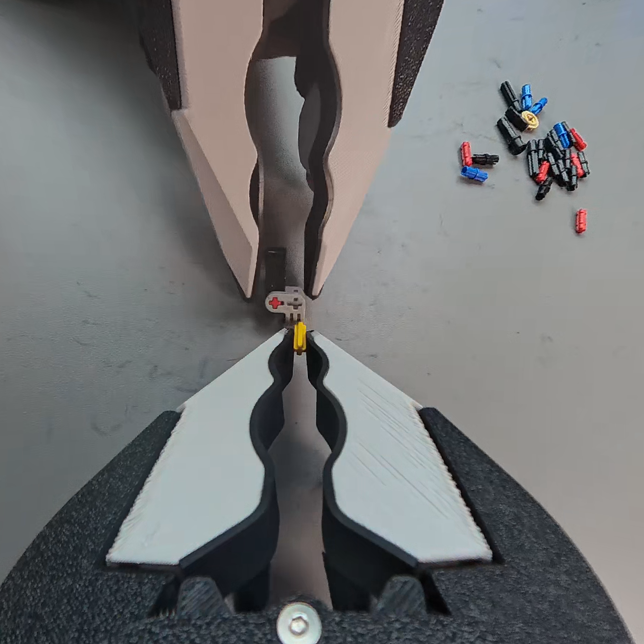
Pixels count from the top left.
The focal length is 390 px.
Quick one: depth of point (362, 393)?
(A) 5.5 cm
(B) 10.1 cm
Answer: (B)
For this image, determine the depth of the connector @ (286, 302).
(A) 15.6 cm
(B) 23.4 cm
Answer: (A)
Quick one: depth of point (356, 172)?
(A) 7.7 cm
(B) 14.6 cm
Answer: (B)
